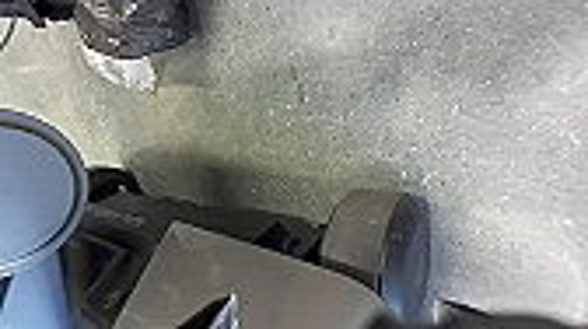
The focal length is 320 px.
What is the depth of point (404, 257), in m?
0.25
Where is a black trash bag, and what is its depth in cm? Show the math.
Position in the image: (131, 29)
Endpoints: (82, 29), (187, 29)
Apparent span = 187 - 82 = 105 px
True span ~ 12.4 cm
Depth = focal length * true span / apparent span = 320 * 12.4 / 105 = 37.8 cm
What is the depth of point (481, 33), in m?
0.26
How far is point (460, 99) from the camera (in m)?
0.28
